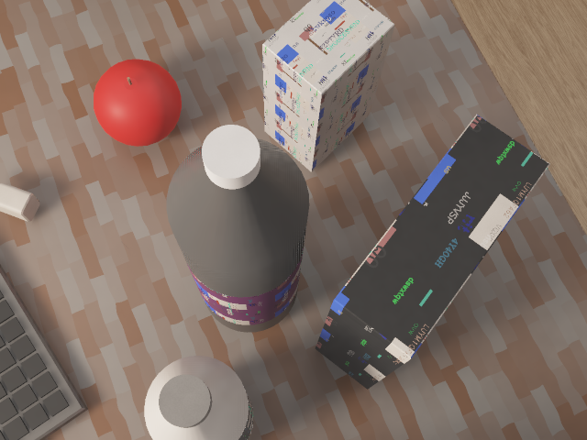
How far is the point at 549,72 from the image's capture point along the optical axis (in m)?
1.78

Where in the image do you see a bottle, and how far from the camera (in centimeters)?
(195,402), 42.6 centimeters

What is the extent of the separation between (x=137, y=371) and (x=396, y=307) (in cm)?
29.3

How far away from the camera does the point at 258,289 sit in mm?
494

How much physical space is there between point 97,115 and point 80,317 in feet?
0.60

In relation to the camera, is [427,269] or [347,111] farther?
[347,111]

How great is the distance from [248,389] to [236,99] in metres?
0.28

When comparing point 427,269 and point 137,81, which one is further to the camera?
point 137,81

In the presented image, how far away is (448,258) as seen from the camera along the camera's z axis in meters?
0.46

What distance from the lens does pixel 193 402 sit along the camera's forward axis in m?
0.43

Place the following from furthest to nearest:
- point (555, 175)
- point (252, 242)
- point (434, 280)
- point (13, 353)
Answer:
point (555, 175)
point (13, 353)
point (434, 280)
point (252, 242)

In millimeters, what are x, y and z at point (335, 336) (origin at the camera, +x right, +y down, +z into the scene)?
(31, 87, 544)

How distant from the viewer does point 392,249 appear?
46.0cm

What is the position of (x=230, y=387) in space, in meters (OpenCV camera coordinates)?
(-0.041, 0.109, 0.479)

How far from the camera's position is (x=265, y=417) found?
0.64 m

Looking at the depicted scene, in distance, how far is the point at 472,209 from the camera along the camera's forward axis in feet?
1.54

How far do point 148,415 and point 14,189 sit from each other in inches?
11.39

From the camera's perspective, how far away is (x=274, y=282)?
1.633 ft
